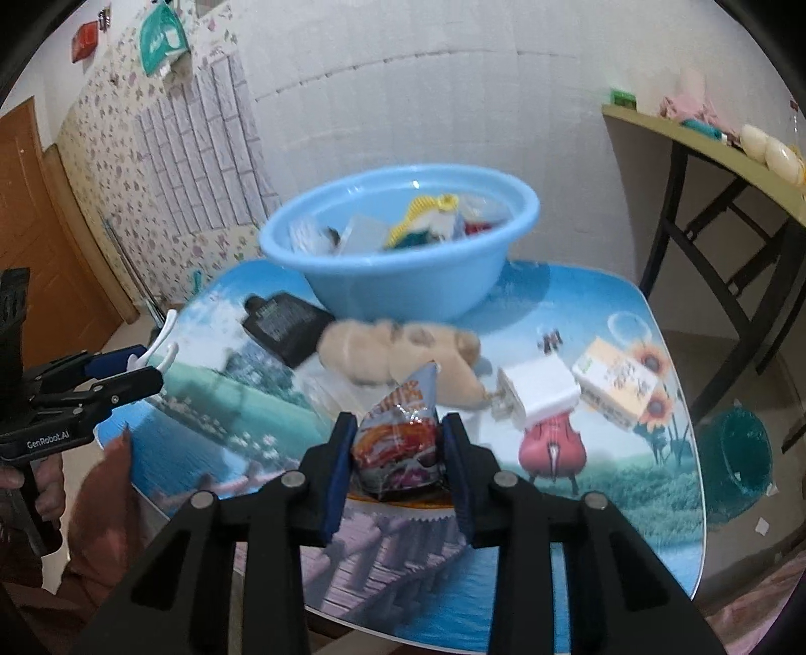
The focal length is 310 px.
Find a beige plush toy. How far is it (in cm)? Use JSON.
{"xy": [382, 353], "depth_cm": 19.6}
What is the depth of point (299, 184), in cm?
78.3
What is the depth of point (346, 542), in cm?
14.6
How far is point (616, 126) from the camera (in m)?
0.45
